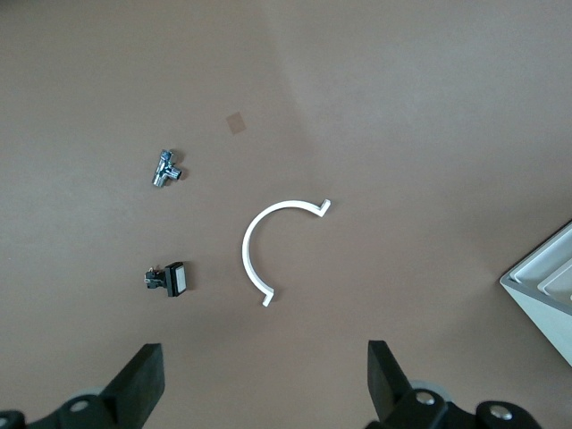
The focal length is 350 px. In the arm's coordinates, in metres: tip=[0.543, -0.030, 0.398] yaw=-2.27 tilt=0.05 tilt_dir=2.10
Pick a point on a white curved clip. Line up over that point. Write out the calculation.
White curved clip: pixel (247, 242)
Going straight down, the gripper lands at: (286, 223)
Offset right in the picture ≈ -0.063 m
Offset up in the picture ≈ -0.027 m
Picture right, in the arm's axes = (cos(yaw), sin(yaw)) = (cos(-2.27), sin(-2.27)) = (-0.644, -0.765)
Picture up, in the arm's axes = (-sin(yaw), cos(yaw)) = (0.765, -0.644)
Move = offset right · picture right + offset up · picture up = -0.063 · (-0.644, -0.765) + (-0.027) · (0.765, -0.644) = (0.020, 0.066) m
Goal = tip + move = (0.543, -0.030) + (0.020, 0.066) = (0.563, 0.036) m
Length of the move = √(0.020² + 0.066²) = 0.069 m
Lined up to begin with (within 0.02 m)? 0.069 ≥ 0.02, so no
